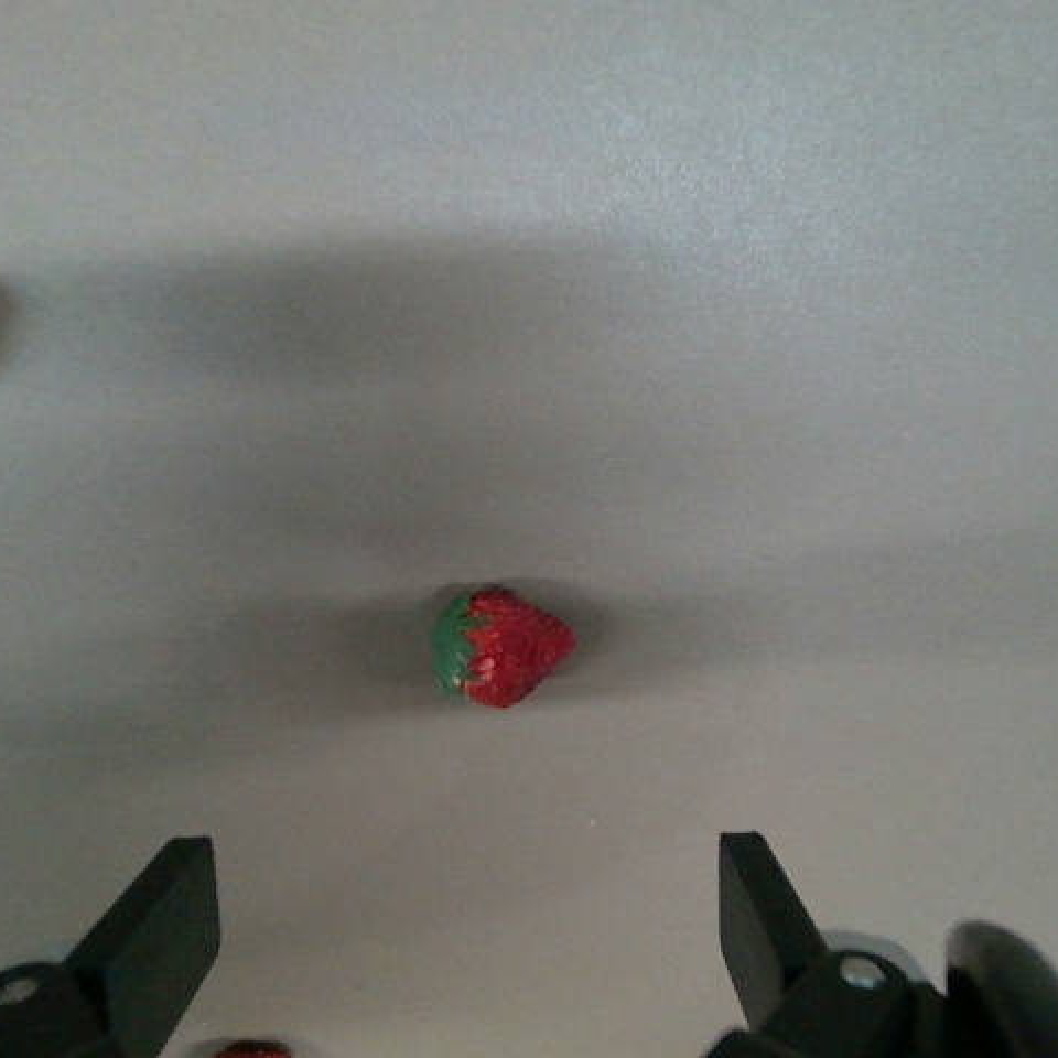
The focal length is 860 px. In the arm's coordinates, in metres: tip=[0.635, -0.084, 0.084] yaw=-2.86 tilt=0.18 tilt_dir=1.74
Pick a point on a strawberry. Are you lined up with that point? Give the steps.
Strawberry: at (499, 644)
Spot straight below the gripper: (487, 685)
Offset right in the image ~ 0.003 m
Offset up in the image ~ 0.010 m
Image right, in the arm's axes = (cos(yaw), sin(yaw)) = (cos(-2.86), sin(-2.86)) = (-0.961, -0.278)
Image up, in the arm's axes = (-sin(yaw), cos(yaw)) = (0.278, -0.961)
Move = offset right * image right + offset up * image up = 0.003 * (-0.961, -0.278) + 0.010 * (0.278, -0.961) = (0.000, -0.010) m
Target = tip + move = (0.635, -0.084) + (0.000, -0.010) = (0.635, -0.094) m
Distance to move = sqrt(0.000**2 + (-0.010)**2) = 0.010 m
Lined up (within 0.02 m)? 0.010 < 0.02, so yes
